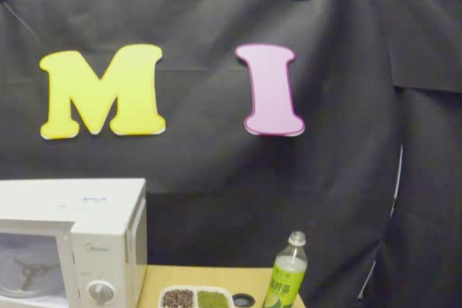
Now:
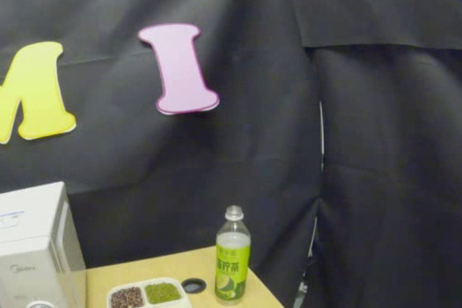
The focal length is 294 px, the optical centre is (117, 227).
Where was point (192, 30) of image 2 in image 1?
[288, 54]
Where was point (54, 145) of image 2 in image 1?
[141, 144]
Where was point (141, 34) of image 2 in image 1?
[238, 51]
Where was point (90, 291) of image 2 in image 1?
[146, 285]
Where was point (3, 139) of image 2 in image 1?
[94, 129]
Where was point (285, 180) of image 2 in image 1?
[352, 216]
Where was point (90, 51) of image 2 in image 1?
[188, 60]
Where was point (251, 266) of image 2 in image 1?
[301, 292]
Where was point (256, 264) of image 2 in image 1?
[306, 292]
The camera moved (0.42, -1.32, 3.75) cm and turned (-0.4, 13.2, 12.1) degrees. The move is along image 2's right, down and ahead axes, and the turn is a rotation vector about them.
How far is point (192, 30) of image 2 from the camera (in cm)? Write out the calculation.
Match in image 1: (288, 54)
Lens distortion: too large to triangulate
Estimated depth: about 58.4 cm
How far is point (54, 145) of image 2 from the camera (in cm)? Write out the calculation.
Match in image 1: (141, 144)
Lens distortion: too large to triangulate
Estimated depth: about 69.0 cm
